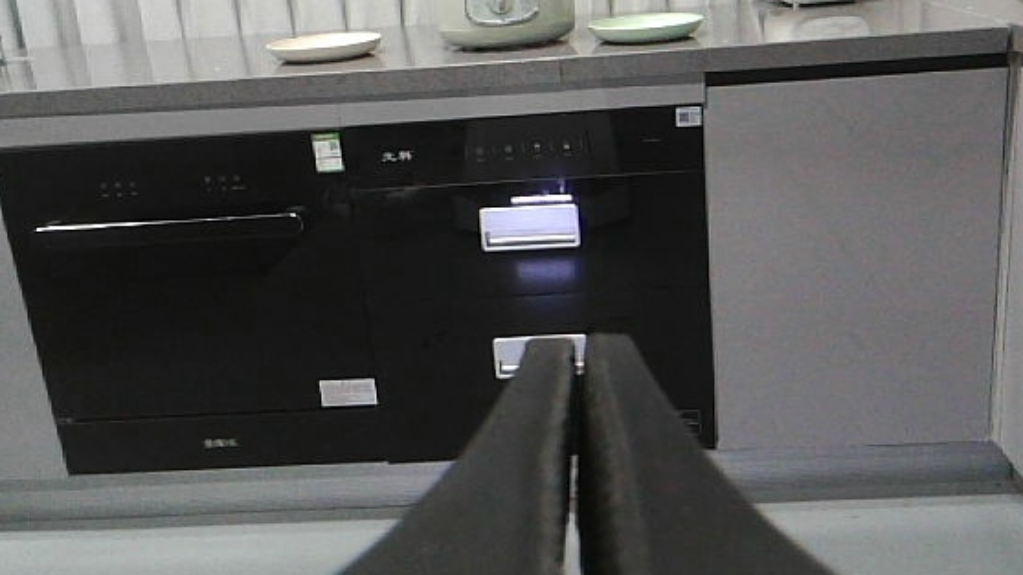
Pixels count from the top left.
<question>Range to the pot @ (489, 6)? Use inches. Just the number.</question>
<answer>58.3</answer>
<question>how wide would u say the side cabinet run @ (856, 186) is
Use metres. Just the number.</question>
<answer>0.456</answer>
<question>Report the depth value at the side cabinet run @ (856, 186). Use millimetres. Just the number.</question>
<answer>1463</answer>
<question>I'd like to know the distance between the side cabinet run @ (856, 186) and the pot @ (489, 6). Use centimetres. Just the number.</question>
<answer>65.8</answer>
